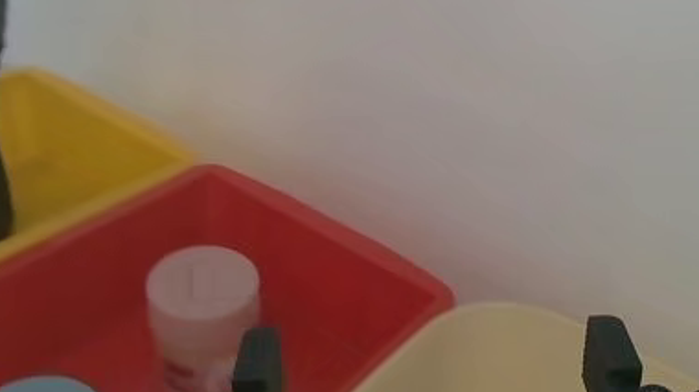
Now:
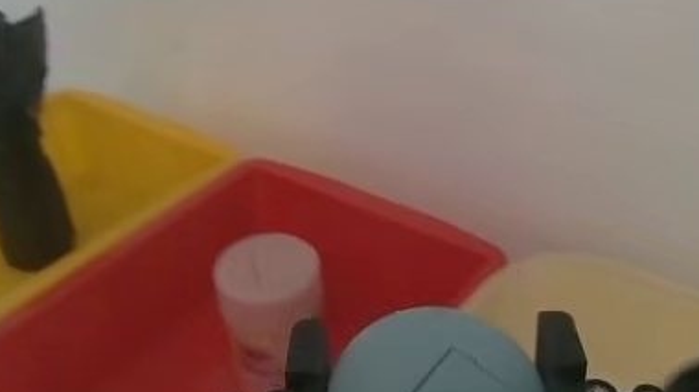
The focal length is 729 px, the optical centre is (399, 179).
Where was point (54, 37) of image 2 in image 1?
[14, 13]
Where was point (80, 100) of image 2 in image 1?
[38, 80]
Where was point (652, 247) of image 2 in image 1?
[603, 304]
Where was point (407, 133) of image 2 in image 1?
[370, 158]
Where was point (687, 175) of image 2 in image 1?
[646, 236]
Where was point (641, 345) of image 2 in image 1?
out of view
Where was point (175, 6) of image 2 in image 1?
out of view
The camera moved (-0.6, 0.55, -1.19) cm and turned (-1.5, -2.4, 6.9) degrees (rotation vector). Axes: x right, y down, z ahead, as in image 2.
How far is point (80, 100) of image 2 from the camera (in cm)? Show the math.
In image 1: (38, 80)
Lens distortion: small
With the camera's turn undone = (38, 80) rotated by (1.5, 2.4, -6.9) degrees = (64, 104)
Parallax in x = 64 - 80 = -16 px
Pixels from centre = 64 - 399 = -335 px
Depth = (focal length * move right - pixels from centre * move ahead) / parallax = (729 * (-0.6) - (-335) * (-1.19)) / (-16) = (-437.4 - 398.65) / (-16) = -836.05 / (-16) = 52.3 cm
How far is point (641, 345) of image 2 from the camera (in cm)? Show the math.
In image 1: out of view, so can't triangulate
Depth ~ 36.7 cm
